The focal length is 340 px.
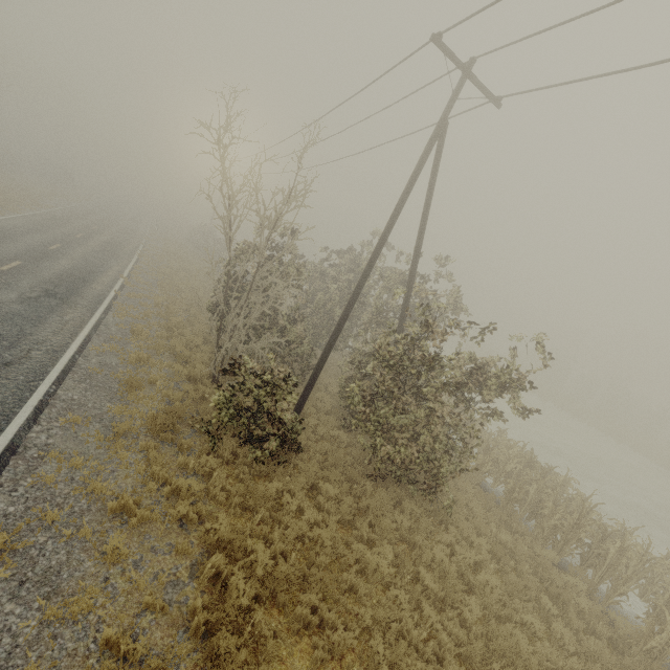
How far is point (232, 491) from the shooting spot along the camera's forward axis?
24.9 ft

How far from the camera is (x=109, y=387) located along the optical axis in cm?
936

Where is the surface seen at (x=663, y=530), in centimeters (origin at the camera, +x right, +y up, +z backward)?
(1616, -962, -1650)

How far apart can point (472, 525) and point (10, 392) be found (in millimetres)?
12273

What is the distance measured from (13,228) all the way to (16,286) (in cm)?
1048

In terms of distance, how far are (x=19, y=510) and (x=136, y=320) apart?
10219 millimetres

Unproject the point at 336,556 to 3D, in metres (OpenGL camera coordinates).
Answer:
(0.03, -4.78, -7.23)

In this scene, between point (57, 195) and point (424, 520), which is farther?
point (57, 195)

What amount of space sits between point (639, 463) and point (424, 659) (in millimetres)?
34476

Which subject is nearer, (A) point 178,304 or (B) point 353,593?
(B) point 353,593

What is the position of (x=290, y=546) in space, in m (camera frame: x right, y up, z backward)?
(-0.87, -4.16, -6.58)

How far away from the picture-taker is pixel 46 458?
21.4 ft

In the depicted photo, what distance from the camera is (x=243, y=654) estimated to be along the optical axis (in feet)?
14.8

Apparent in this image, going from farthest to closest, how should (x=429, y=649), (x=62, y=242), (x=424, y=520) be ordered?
(x=62, y=242), (x=424, y=520), (x=429, y=649)

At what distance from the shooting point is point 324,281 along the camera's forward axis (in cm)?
1878

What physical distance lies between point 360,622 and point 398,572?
1868 mm

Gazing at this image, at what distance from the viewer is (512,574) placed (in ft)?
27.8

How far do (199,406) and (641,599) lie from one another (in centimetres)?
1461

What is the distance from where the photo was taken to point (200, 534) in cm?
638

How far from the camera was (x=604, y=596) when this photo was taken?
32.1ft

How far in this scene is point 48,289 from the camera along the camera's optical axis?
43.5 ft

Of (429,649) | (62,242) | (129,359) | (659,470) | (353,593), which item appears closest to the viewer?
(429,649)

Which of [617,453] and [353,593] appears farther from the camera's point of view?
[617,453]
